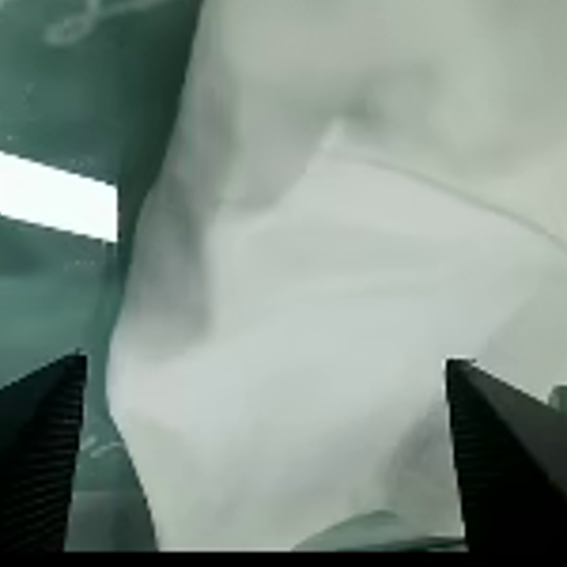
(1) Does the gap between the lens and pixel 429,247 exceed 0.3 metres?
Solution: no
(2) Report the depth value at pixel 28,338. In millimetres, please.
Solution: I'd say 191 millimetres.
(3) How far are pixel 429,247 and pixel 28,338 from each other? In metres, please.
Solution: Just about 0.106 metres.
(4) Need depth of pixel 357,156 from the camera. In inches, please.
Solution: 7.9 inches.
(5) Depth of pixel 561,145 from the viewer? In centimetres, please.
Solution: About 23.8 centimetres from the camera.
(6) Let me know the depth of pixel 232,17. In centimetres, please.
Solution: The camera is 15.7 centimetres from pixel 232,17.
